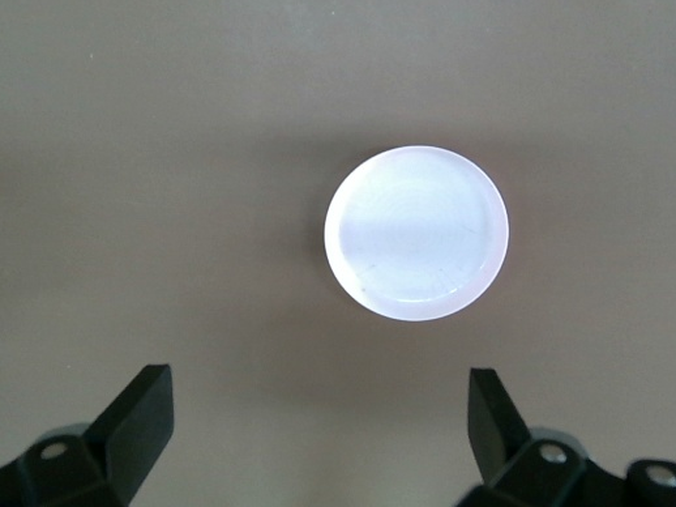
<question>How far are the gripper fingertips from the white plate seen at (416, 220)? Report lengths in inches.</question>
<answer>about 14.4 inches</answer>
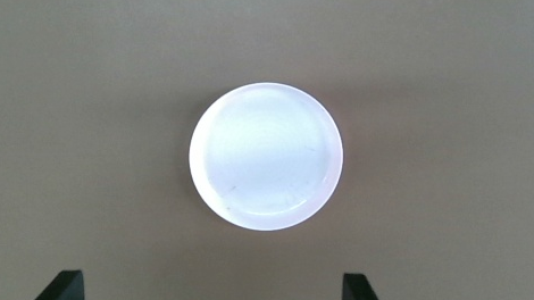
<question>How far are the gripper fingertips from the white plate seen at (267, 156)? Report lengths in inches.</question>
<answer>about 15.1 inches</answer>
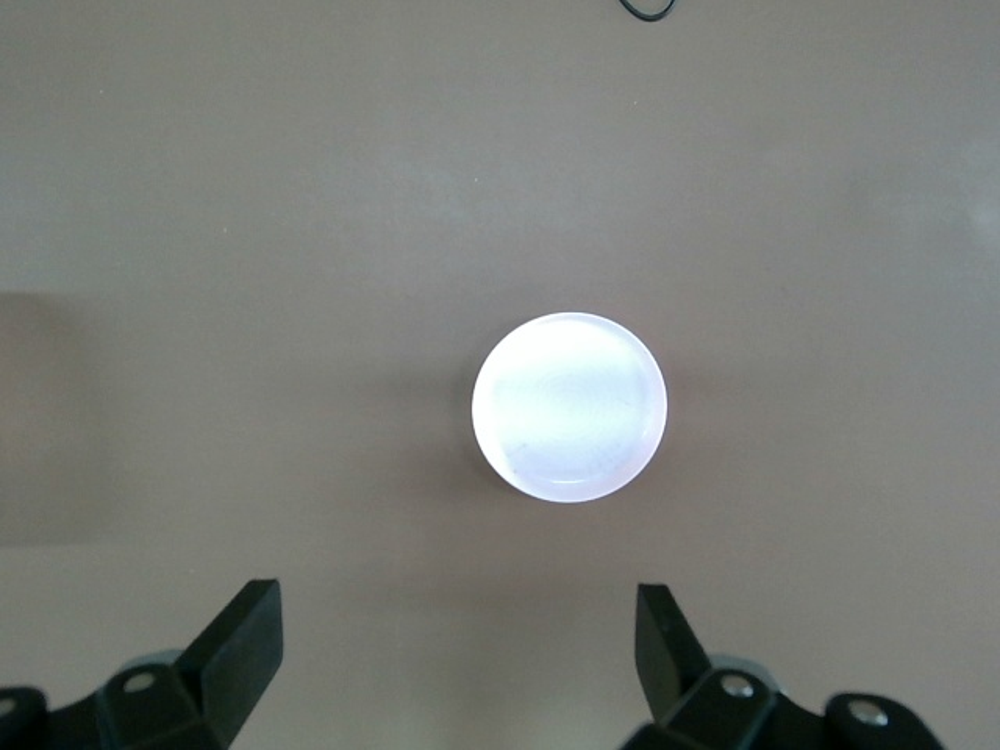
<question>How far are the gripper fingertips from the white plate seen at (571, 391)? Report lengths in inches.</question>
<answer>about 17.1 inches</answer>
